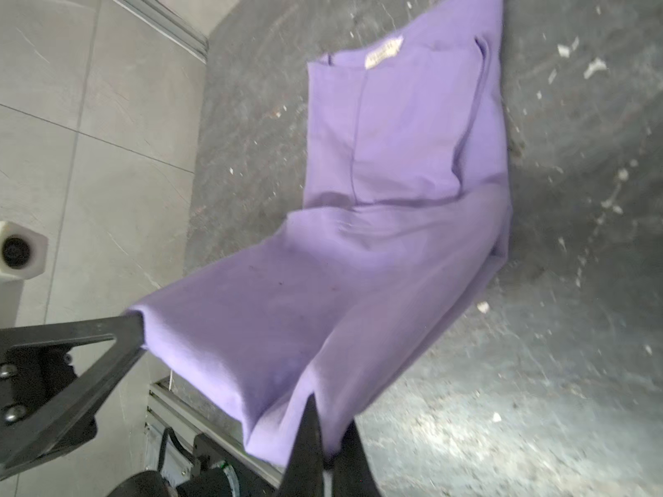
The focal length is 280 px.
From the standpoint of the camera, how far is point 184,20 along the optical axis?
2.010ft

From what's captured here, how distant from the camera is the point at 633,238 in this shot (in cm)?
16.5

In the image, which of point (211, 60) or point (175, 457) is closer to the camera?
point (175, 457)

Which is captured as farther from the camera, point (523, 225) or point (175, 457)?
point (175, 457)

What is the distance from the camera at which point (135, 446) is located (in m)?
0.559

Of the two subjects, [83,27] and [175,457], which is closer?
[175,457]

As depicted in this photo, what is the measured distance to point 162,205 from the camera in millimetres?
601

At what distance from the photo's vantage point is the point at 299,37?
1.290 feet

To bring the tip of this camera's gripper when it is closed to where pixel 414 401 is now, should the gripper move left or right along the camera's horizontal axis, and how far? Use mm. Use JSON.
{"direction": "right", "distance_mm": 71}

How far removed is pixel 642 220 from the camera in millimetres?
163

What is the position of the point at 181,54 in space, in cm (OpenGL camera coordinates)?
(-34.3, 41.7, -63.7)

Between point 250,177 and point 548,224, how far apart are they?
374 millimetres

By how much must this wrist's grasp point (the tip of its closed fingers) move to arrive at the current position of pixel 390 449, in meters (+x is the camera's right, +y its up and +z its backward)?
(0.052, -0.113, -0.147)

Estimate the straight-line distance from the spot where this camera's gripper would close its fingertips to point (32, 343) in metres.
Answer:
0.151

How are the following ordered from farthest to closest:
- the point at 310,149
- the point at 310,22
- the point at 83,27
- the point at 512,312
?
the point at 83,27 → the point at 310,22 → the point at 310,149 → the point at 512,312

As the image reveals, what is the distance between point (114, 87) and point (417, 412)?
72.0 cm

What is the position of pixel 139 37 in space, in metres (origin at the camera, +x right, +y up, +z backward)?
(-0.397, 0.411, -0.577)

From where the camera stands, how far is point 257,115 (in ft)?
1.440

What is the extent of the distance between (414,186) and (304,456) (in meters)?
0.217

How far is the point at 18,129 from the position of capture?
446 mm

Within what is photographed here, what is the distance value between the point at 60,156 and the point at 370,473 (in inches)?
26.22

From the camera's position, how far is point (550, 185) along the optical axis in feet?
0.631

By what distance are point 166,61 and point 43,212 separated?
1.240 ft

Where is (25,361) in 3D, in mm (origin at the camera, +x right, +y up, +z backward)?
(-153, -53, -139)

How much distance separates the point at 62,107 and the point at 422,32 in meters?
0.600

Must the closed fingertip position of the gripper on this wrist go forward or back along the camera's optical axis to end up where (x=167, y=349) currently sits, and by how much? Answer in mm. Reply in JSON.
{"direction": "forward", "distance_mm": 54}

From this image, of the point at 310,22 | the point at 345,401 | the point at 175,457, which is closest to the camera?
the point at 345,401
